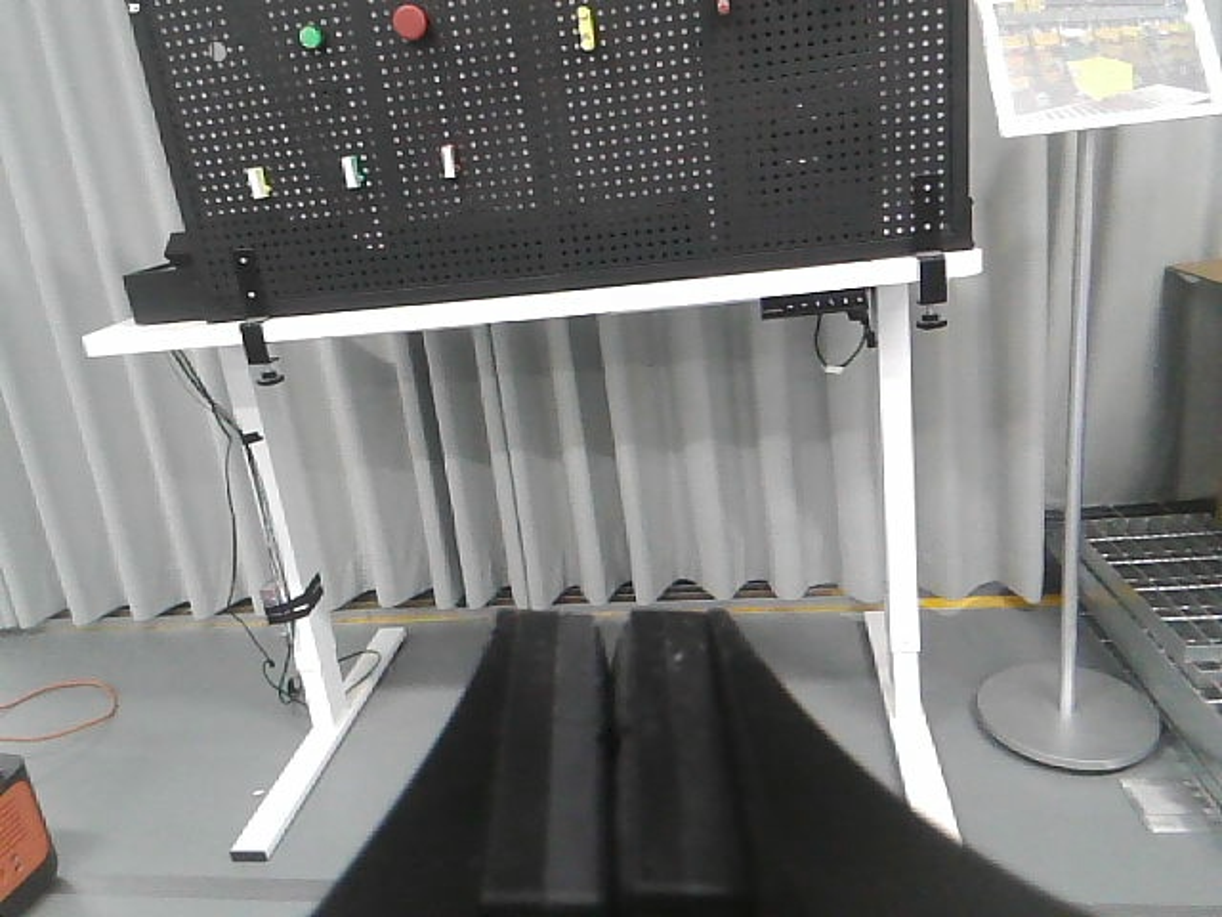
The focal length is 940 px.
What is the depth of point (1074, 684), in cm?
153.5
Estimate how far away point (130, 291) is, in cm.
131.8
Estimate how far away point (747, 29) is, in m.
1.093
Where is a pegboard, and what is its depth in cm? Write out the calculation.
Pixel: (739, 134)
Edge pixels: (169, 160), (965, 146)
Size in pixels = sqrt((965 - 169)^2 + (160 - 146)^2) = 796 px
Real size: about 98.2 cm
Depth = focal length * real size / size in pixels = 940 * 98.2 / 796 = 116.0 cm
